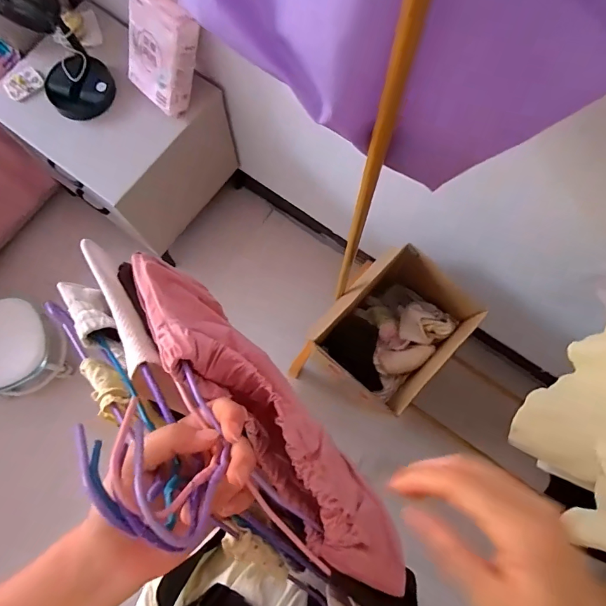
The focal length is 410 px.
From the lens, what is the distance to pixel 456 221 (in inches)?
35.20

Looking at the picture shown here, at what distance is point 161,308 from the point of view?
0.314m

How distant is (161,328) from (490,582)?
10.03 inches

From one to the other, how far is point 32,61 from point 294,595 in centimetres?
131.7

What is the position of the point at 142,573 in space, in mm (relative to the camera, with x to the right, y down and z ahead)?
(-102, 173, 252)

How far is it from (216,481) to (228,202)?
4.368 ft

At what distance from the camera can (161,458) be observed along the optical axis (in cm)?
24.2

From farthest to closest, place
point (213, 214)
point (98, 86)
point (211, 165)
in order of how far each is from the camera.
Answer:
point (213, 214) → point (211, 165) → point (98, 86)

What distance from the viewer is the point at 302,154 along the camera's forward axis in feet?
4.609

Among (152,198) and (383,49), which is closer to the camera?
(383,49)

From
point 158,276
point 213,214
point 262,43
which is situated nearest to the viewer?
point 158,276

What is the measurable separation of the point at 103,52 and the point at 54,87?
0.161m

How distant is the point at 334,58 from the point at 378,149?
12.6 centimetres

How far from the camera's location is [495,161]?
2.650 ft

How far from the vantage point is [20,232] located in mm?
1360

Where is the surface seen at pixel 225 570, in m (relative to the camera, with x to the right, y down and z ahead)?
(-0.071, 0.244, 0.362)

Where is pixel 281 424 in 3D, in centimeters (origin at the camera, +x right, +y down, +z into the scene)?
(-1.6, 9.0, 29.9)

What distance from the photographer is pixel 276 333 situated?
5.450ft

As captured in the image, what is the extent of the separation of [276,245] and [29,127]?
0.825 metres

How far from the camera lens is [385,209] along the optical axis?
0.936 m

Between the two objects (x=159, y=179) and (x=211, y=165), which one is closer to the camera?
(x=159, y=179)

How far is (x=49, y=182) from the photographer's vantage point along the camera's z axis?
134.6cm

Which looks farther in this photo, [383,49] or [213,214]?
[213,214]
